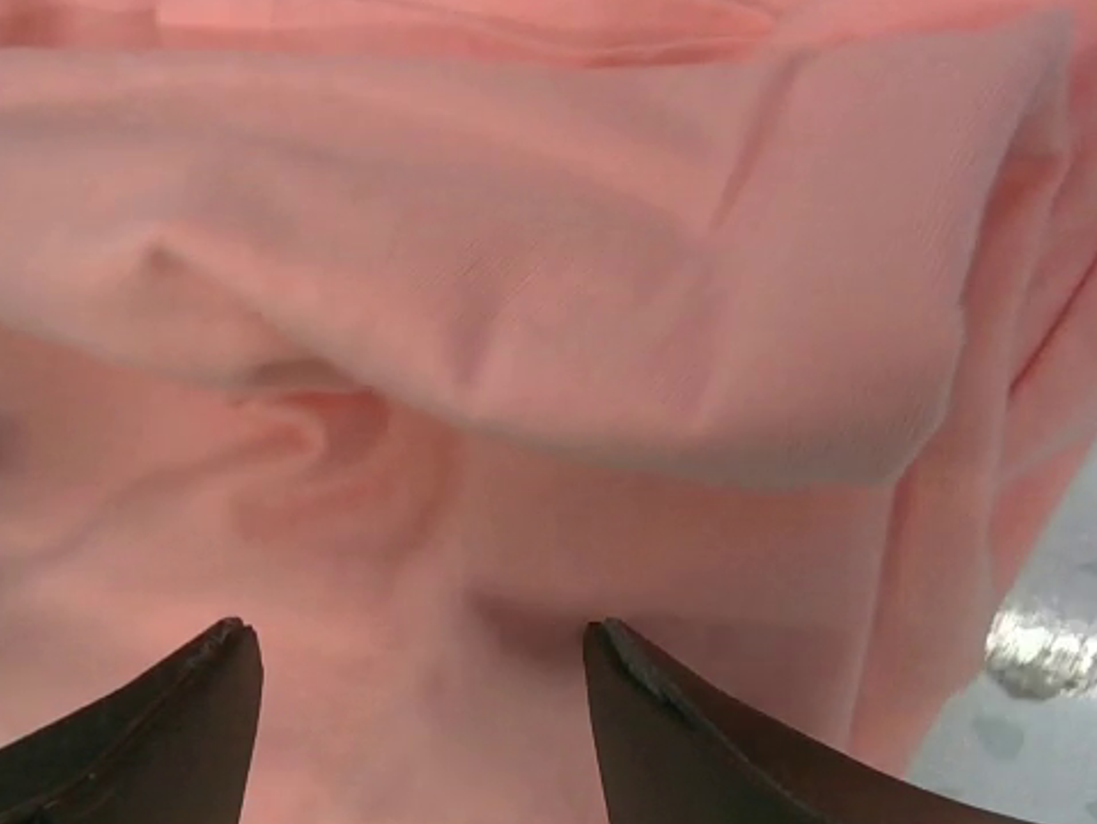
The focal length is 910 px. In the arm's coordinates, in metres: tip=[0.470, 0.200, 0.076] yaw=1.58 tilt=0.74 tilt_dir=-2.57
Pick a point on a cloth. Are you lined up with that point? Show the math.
Cloth: at (432, 317)
Where the gripper would land if lowered straight down: (470, 597)
Offset right in the picture ≈ 0.011 m, ignoring height (the point only appears left of the landing spot because of the viewpoint)
Offset up in the picture ≈ 0.052 m
Picture right, in the arm's axes = (cos(yaw), sin(yaw)) = (cos(1.58), sin(1.58)) = (-0.009, 1.000)
Picture up, in the arm's axes = (-sin(yaw), cos(yaw)) = (-1.000, -0.009)
Move = offset right * picture right + offset up * picture up = 0.011 * (-0.009, 1.000) + 0.052 * (-1.000, -0.009) = (-0.052, 0.011) m
Target = tip + move = (0.470, 0.200) + (-0.052, 0.011) = (0.418, 0.211) m
Distance to move = sqrt((-0.052)^2 + 0.011^2) = 0.053 m
Lined up (within 0.02 m)? 0.053 >= 0.02, so no
